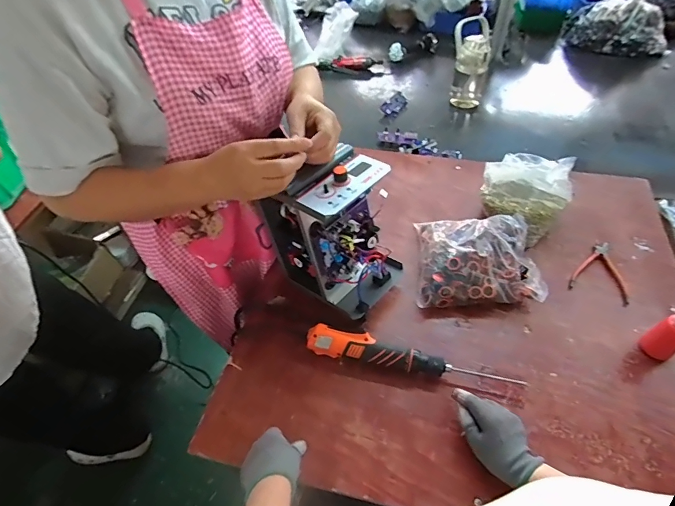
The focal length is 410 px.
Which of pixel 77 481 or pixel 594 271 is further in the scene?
pixel 77 481

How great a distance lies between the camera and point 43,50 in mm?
463

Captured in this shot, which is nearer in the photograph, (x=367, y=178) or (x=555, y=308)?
(x=367, y=178)

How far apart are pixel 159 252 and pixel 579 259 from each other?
0.821 metres

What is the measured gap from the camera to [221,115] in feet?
1.888

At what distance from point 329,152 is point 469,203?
1.515 feet

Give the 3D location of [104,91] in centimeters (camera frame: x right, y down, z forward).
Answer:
(-29.3, -20.4, 51.8)

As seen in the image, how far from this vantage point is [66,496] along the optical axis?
3.962 feet

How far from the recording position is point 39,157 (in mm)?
533

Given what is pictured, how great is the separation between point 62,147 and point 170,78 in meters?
0.159

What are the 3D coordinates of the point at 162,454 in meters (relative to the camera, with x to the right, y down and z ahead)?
(-0.563, 0.650, 1.310)

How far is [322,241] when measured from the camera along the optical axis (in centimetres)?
63.4

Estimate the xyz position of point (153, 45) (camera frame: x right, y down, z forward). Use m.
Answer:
(-0.232, -0.261, 0.518)

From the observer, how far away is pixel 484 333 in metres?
0.714

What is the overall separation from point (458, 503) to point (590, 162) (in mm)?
1063

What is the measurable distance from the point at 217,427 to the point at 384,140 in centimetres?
85.2

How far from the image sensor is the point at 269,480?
1.544 feet

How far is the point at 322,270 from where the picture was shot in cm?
67.9

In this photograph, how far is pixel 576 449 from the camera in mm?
590

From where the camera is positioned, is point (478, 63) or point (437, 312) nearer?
point (437, 312)

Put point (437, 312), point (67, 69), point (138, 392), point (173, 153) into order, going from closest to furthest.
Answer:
point (67, 69) → point (173, 153) → point (437, 312) → point (138, 392)

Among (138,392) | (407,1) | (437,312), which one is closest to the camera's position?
(437,312)

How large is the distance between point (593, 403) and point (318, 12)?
1707 millimetres
